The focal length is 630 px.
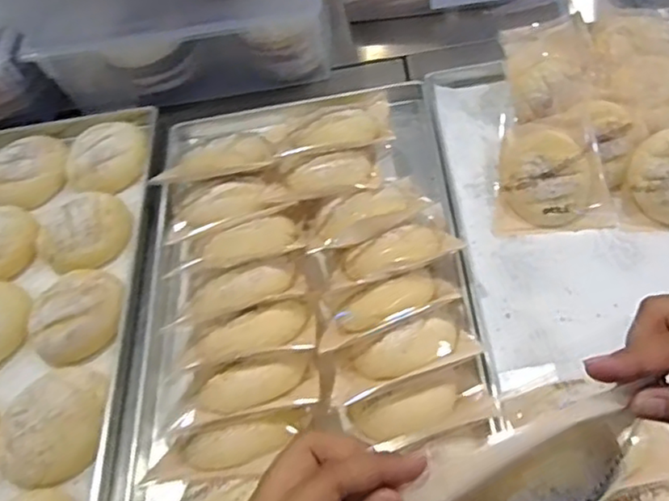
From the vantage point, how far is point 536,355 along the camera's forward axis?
0.606m

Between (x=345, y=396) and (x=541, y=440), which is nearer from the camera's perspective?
(x=541, y=440)

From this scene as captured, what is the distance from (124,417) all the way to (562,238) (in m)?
0.469

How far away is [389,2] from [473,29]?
133mm

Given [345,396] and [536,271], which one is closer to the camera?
[345,396]

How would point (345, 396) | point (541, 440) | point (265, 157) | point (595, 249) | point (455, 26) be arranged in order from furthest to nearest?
point (455, 26) > point (265, 157) > point (595, 249) > point (345, 396) > point (541, 440)

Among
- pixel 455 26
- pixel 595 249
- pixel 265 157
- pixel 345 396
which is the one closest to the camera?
pixel 345 396

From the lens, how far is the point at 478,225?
27.19 inches

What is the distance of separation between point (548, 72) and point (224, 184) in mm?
391

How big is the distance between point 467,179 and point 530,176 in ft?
0.292

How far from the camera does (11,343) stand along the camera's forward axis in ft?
2.451

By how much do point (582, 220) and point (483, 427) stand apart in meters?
0.255

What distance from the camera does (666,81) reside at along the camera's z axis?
2.139 ft

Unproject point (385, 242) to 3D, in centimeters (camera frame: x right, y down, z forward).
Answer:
(5.4, -1.0, 63.4)

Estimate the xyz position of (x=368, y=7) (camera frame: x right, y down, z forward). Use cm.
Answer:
(4.9, -35.3, 87.8)

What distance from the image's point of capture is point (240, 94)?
0.883 m

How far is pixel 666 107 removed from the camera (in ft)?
2.058

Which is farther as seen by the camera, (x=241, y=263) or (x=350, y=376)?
(x=241, y=263)

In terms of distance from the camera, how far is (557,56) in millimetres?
692

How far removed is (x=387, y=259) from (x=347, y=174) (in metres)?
0.125

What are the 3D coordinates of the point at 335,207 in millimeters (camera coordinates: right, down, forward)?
(4, -47, 671)

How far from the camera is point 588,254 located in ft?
2.115

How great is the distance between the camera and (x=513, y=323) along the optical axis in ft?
2.071
